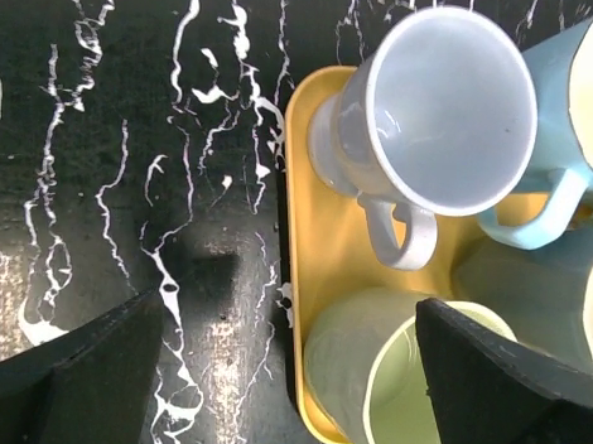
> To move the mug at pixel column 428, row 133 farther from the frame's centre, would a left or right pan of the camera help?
Left
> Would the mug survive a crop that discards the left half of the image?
Yes
